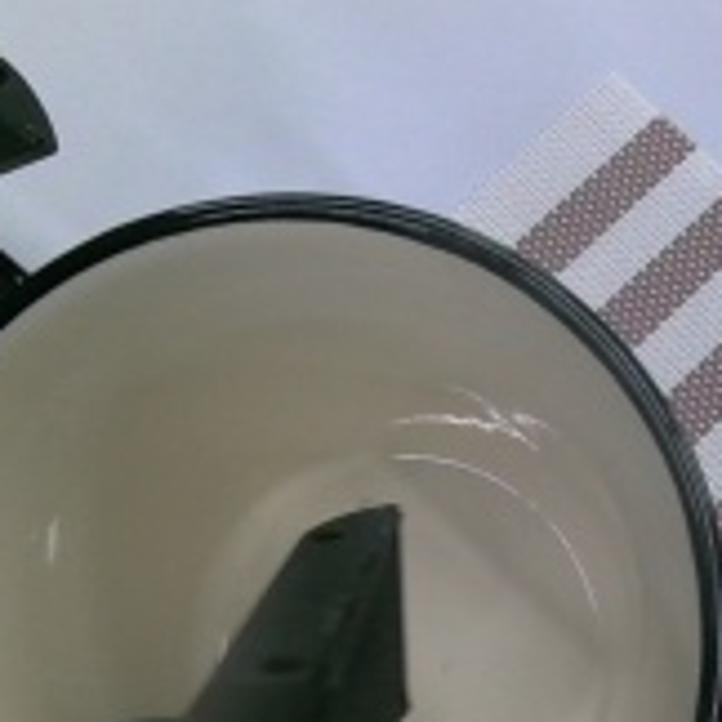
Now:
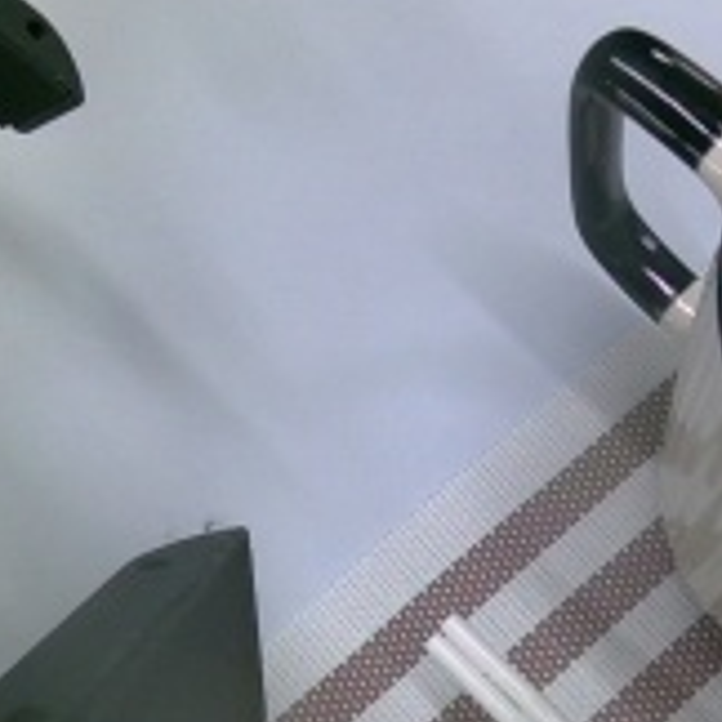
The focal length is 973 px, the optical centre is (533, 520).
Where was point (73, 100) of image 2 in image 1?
moved
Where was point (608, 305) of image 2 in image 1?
hidden
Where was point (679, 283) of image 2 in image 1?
hidden
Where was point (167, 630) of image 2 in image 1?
on the gripper
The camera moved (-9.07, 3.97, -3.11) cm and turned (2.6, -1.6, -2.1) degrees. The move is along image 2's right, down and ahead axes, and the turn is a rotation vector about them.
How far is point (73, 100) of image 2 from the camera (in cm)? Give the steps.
Match in image 1: it moved, so can't triangulate
Estimated depth ~ 16.6 cm
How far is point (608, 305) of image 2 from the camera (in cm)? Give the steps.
Match in image 1: hidden, so can't triangulate
Estimated depth ~ 23.3 cm
